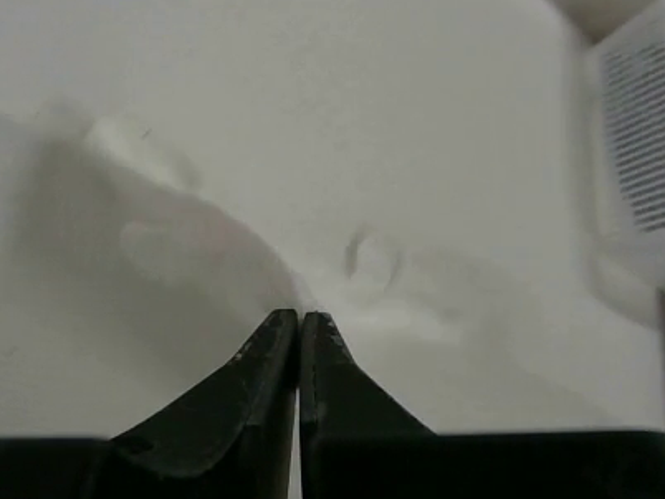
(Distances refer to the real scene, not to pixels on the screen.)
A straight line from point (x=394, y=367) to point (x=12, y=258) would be 27 centimetres long.
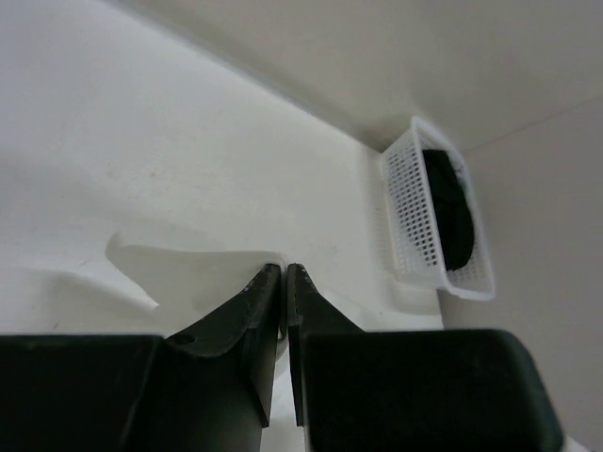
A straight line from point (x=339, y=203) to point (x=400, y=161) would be 18 centimetres long.
